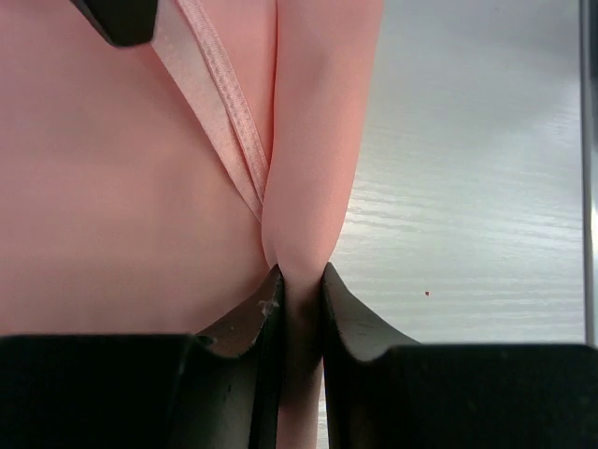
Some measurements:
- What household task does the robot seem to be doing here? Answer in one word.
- Folding
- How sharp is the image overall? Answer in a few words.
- Somewhat soft and blurry
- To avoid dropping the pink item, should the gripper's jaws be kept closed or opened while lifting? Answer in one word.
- Closed
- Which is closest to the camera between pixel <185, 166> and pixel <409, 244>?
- Pixel <185, 166>.
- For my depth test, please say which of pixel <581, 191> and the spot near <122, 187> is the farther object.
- Pixel <581, 191>.
